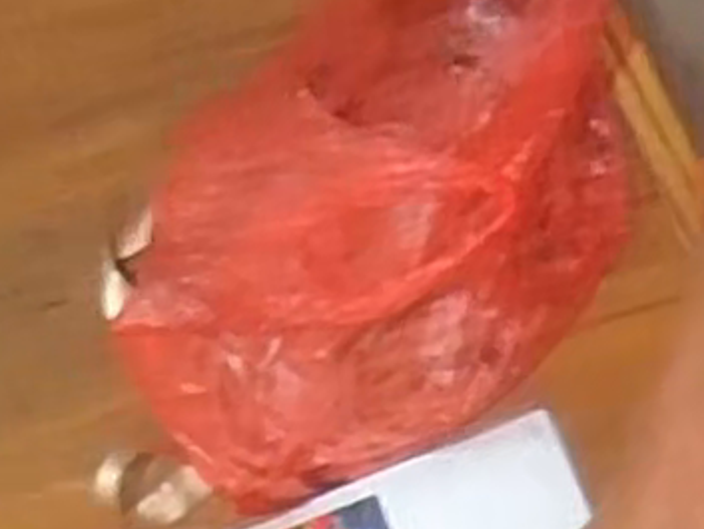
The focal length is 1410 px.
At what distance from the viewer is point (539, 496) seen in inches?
27.22

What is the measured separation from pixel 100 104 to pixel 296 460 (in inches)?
8.74

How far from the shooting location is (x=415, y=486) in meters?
0.690

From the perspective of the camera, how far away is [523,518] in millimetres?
690

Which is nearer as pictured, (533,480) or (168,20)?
(533,480)

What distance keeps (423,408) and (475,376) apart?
0.030m

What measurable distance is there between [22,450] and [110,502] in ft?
0.178

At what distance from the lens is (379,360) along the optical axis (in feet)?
2.261

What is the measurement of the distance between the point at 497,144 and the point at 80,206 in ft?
0.751

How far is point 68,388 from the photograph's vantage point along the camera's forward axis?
2.365 ft

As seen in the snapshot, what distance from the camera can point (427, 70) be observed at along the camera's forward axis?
0.758 m

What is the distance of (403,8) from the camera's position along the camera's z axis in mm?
769

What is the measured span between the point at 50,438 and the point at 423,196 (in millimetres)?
229

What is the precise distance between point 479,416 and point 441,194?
12.3 centimetres

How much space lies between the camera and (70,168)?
76.1cm

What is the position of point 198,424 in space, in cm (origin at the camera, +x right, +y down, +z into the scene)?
(-7.4, 7.8, 69.2)

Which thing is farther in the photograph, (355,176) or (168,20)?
(168,20)

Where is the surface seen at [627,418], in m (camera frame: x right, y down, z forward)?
(0.137, 0.077, 0.695)

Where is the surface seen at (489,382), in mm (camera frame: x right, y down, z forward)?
(68, 58, 696)

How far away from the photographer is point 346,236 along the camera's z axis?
2.094ft
